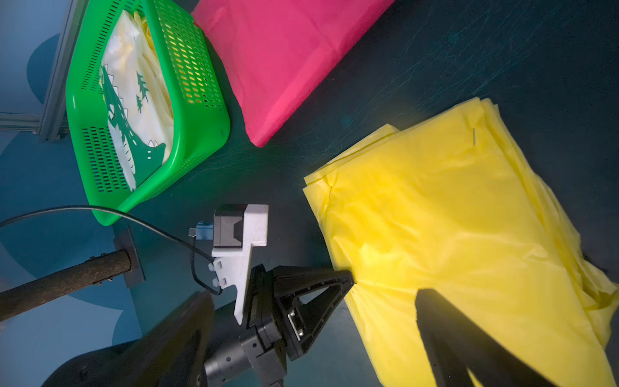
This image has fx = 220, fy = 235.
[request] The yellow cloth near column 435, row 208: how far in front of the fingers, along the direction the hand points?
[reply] 0.107 m from the fingertips.
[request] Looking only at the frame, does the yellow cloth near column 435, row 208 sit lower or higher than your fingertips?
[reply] The yellow cloth near column 435, row 208 is higher in the frame.
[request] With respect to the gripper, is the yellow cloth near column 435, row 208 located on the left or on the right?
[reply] Right, no doubt.
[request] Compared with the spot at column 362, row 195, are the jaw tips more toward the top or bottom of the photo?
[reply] The jaw tips are nearer the bottom of the photo than the spot at column 362, row 195.
